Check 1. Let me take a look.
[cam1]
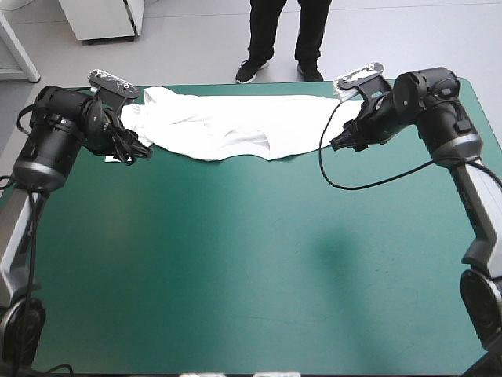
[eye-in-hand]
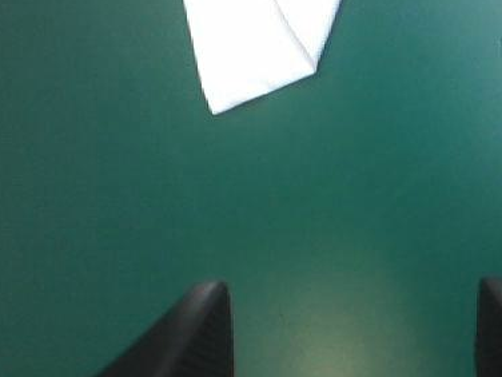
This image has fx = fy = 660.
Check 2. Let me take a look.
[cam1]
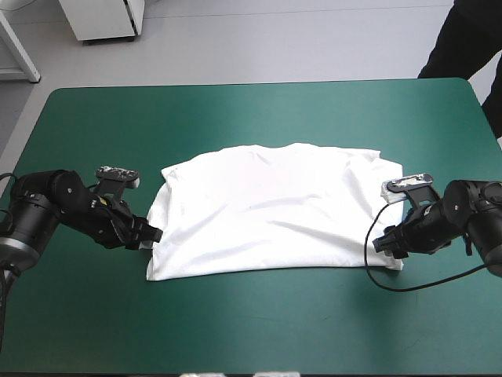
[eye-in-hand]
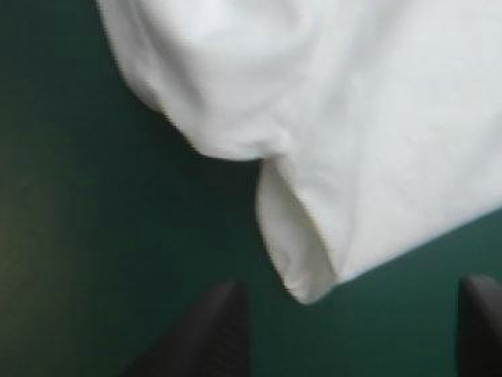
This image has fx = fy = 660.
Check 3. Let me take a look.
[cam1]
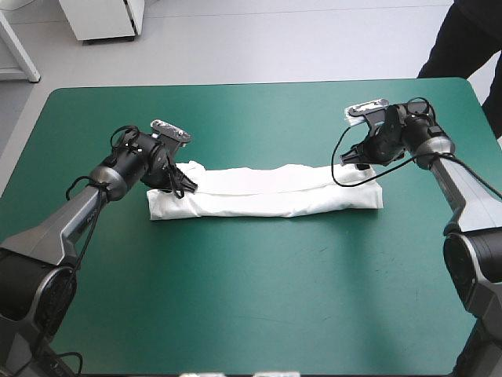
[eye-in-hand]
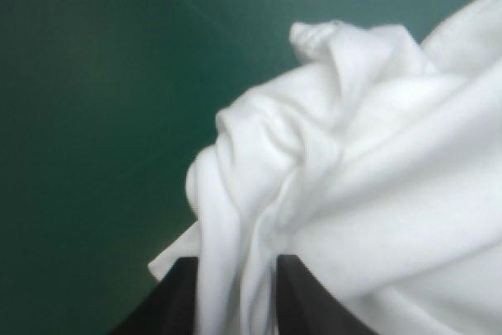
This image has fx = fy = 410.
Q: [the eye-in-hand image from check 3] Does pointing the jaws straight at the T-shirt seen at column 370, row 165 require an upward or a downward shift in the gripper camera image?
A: up
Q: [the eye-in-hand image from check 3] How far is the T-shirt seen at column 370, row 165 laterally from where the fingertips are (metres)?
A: 0.042 to the right
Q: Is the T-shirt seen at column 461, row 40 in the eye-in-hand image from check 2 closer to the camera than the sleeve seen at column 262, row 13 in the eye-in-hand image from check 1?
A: Yes.
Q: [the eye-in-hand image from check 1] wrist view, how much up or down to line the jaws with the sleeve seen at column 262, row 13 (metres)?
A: 0.014 up
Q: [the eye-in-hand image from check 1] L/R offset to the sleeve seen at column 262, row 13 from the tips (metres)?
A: 0.047 to the left
